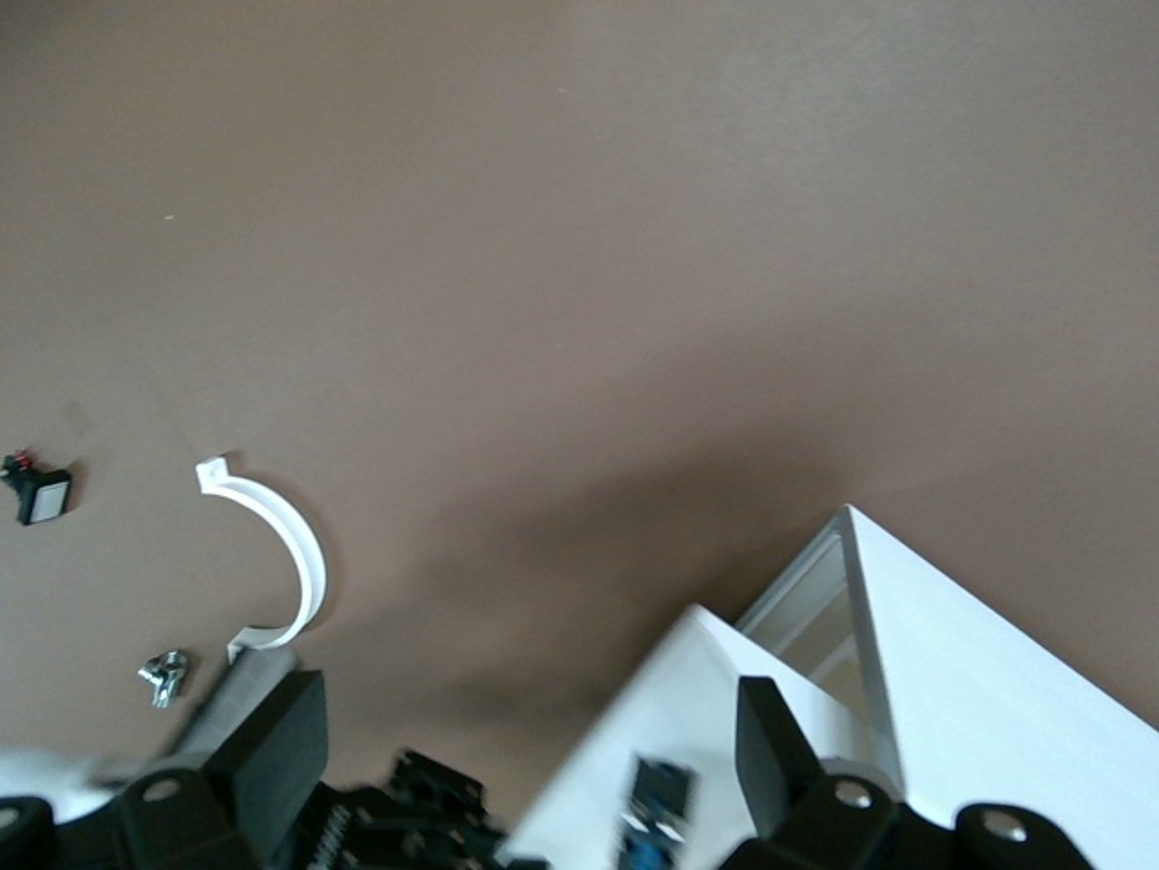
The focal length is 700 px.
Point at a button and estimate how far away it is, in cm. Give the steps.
Position in the image: (652, 807)
Edges: (624, 813), (685, 821)
Size in pixels = √((685 - 624)² + (821 - 813)²) = 62 px
True size ≈ 2.6 cm
Depth = focal length · true size / size in pixels = 700 · 2.6 / 62 = 29.4 cm
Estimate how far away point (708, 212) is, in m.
0.45
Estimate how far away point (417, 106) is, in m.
0.47
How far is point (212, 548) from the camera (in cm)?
62.6
